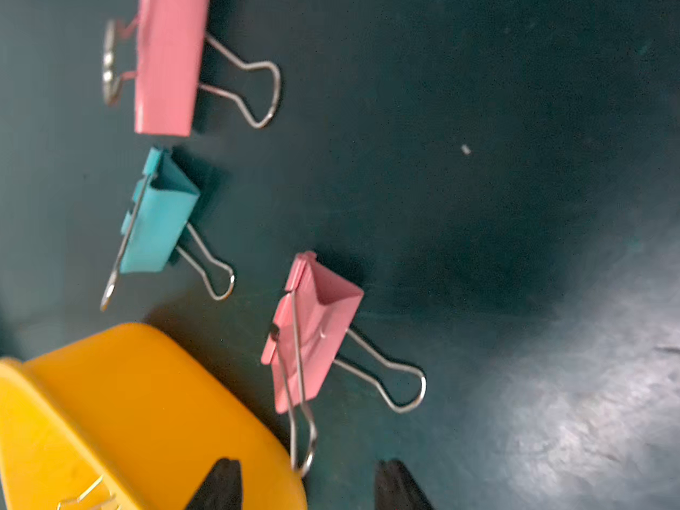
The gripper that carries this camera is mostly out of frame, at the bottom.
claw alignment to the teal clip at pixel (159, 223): 60 millimeters left; 39 millimeters up
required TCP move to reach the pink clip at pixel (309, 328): 3 millimeters right; 18 millimeters up; 40 millimeters forward
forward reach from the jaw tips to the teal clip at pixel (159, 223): 81 millimeters
